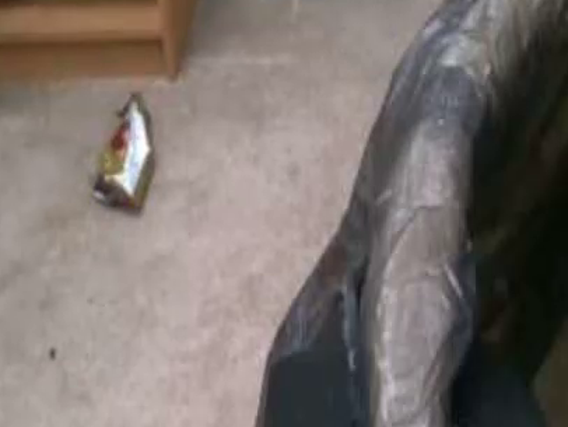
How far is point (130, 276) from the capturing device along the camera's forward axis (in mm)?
880

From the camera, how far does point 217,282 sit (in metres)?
0.87

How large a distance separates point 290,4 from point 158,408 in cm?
85.1

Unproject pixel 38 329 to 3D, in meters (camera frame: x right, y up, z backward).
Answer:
(-0.289, -0.104, -0.817)

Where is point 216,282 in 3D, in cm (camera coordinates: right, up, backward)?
(-8.5, -6.6, -86.8)

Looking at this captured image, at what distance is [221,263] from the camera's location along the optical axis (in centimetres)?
89.3

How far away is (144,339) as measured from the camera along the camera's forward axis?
2.631ft

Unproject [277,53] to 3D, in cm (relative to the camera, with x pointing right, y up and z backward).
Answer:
(-1.1, 21.4, -128.5)

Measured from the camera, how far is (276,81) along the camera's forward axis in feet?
3.98

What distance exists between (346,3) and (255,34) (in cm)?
21.8

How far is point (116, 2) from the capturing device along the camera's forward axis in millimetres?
1288

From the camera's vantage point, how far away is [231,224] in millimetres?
948

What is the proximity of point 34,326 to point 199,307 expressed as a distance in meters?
0.19

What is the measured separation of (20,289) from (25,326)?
2.33 inches

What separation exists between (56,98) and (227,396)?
60.7 centimetres

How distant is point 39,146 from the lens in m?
1.08

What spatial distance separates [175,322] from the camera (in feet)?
2.70

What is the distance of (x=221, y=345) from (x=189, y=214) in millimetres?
212
